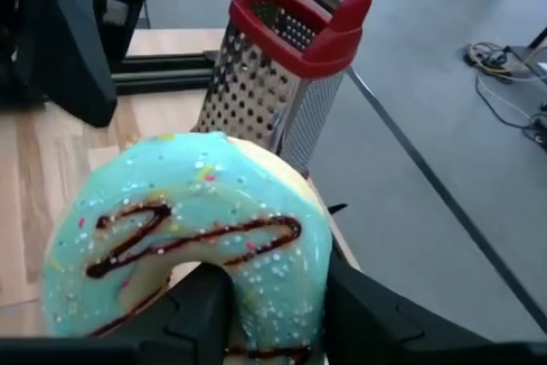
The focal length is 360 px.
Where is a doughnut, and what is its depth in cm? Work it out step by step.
Location: (196, 199)
Edges: (68, 205), (322, 306)
Size in pixels = sqrt((322 - 68)^2 + (306 - 205)^2) = 273 px
Actual size: about 6.9 cm
Distance = focal length * actual size / size in pixels = 360 * 6.9 / 273 = 9.1 cm
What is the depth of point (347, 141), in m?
2.213
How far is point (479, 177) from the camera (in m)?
2.313
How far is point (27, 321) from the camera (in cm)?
37.6
